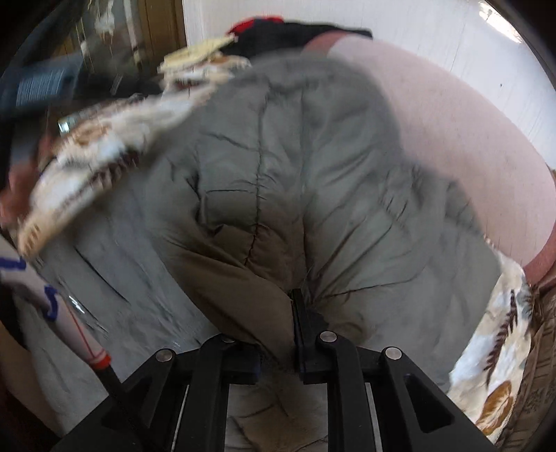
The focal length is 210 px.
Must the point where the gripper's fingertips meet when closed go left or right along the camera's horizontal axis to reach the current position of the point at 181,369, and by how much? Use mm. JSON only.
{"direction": "left", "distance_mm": 34}

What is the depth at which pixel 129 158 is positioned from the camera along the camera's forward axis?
0.973ft

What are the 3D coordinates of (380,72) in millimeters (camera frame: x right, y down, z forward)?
(199, -316, 270)

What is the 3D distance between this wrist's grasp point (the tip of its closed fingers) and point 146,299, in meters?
0.141

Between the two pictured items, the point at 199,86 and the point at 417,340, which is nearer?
the point at 417,340

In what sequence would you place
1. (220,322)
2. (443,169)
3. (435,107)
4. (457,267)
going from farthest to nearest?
(443,169) > (435,107) > (457,267) > (220,322)

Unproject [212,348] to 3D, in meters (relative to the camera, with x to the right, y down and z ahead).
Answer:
(-0.023, 0.040, 0.068)

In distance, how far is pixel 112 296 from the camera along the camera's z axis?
177 millimetres

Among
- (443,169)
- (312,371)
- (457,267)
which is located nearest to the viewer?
(312,371)

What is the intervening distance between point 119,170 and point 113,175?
0.014 m

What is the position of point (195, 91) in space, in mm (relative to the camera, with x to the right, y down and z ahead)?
(-206, -386, 428)

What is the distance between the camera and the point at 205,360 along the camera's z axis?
61 millimetres

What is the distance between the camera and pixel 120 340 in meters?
0.157

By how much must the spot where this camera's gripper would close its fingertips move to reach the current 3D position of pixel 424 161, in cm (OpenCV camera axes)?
(27.6, -18.2, 17.6)

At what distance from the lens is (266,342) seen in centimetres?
7.6

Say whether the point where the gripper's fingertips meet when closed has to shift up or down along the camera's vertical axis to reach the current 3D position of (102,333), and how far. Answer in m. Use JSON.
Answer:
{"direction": "down", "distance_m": 0.063}

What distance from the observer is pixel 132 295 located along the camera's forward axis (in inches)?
7.10

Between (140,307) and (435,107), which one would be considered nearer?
(140,307)

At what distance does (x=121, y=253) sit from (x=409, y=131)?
1.579 ft

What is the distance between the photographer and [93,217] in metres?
0.218

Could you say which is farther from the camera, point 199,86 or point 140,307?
point 199,86

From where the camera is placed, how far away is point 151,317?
0.566 ft

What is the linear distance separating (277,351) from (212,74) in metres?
0.647

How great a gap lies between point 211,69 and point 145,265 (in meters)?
0.601

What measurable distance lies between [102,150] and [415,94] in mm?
645

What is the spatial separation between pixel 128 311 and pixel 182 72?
731 millimetres

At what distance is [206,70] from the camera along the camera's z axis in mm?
468
